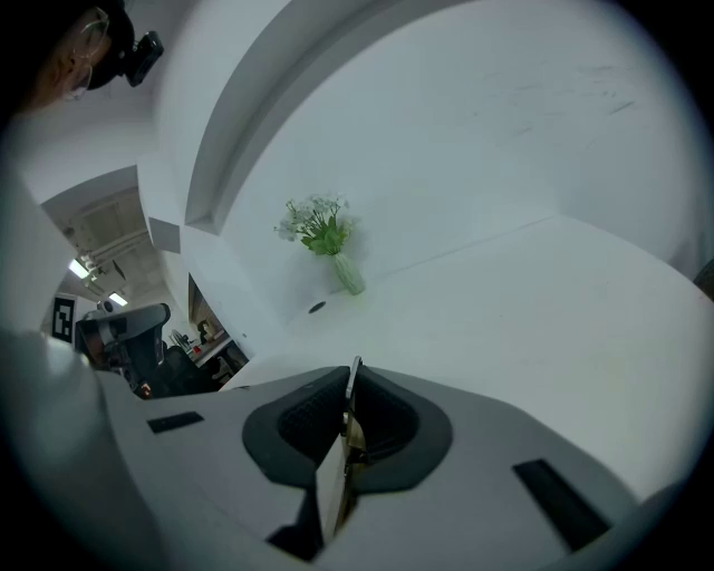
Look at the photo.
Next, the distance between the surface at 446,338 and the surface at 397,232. 11.6 in
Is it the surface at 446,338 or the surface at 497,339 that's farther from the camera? The surface at 446,338
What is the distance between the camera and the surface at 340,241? 16.6 in
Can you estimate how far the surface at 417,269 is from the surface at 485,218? 8.0 in
